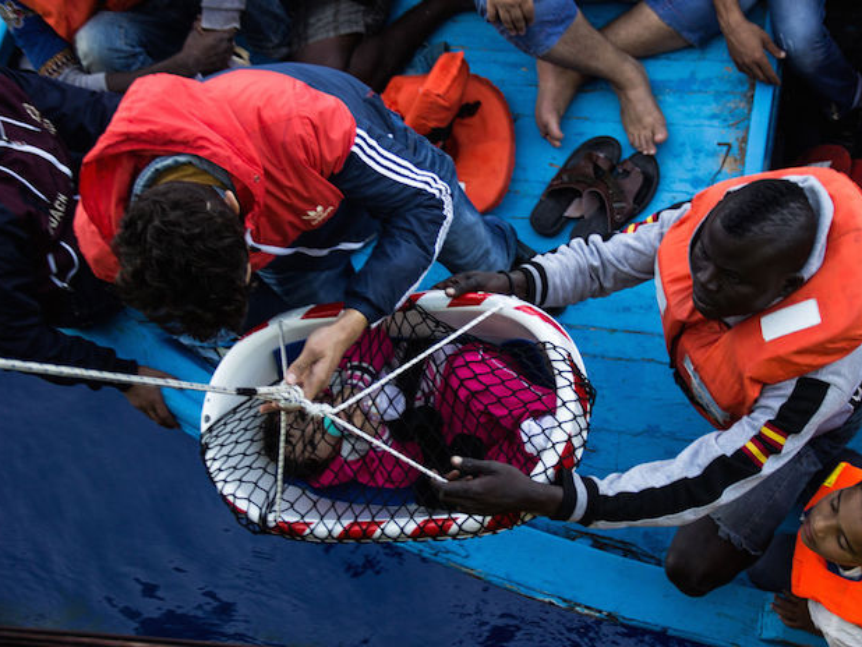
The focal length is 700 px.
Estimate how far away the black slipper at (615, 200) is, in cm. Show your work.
Edge pixels: (570, 238), (657, 162)
True size parallel to the image plane ≈ 36.2 cm
Size in pixels = √((657 - 570)² + (238 - 162)²) = 116 px
Distance = focal length × true size / size in pixels = 700 × 36.2 / 116 = 218.4 cm
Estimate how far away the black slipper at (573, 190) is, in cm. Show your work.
Edge pixels: (610, 136), (541, 236)
True size parallel to the image plane ≈ 39.4 cm
Size in pixels = √((610 - 541)² + (236 - 136)²) = 121 px
Distance = focal length × true size / size in pixels = 700 × 39.4 / 121 = 227.9 cm
